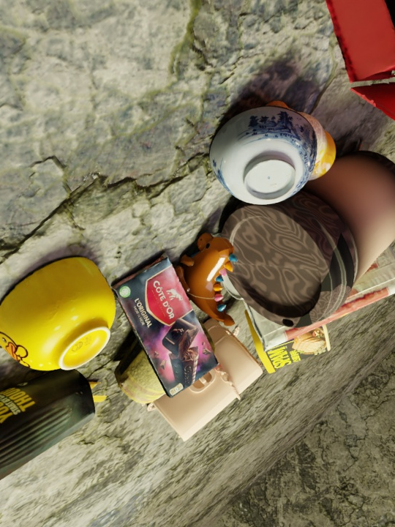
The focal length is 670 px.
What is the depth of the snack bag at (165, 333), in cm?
76.8
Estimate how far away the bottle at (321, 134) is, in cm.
72.3
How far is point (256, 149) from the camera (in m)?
0.65
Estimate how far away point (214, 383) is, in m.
0.98
